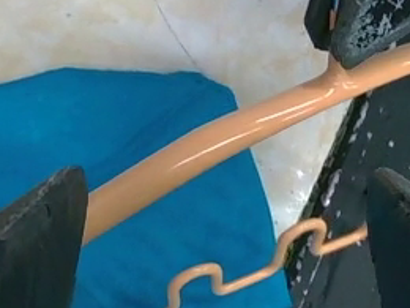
Q1. Depth-wise, the spot at <403, 207> or the spot at <222, 223>: which comes first?
A1. The spot at <403, 207>.

Q2. How far off is the spot at <14, 41> from whoever took this picture, in mm?
A2. About 316 mm.

Q3. Given the spot at <398, 204> and the spot at <260, 174>, return the one farther from the camera.
A3. The spot at <260, 174>.

Q4. What's the z-distance of the spot at <270, 70> from the camera, in mm?
A4. About 330 mm.

Q5. what is distance of the spot at <89, 233> to the camera
Use mm.
A5. About 162 mm.

